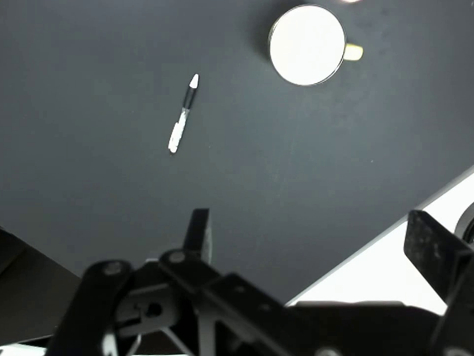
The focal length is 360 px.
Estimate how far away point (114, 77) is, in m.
0.545
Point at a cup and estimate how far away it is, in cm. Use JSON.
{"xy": [309, 47], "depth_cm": 44.1}
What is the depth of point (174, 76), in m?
0.544
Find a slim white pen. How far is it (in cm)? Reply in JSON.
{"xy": [179, 125], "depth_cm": 57.4}
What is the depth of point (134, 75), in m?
0.543
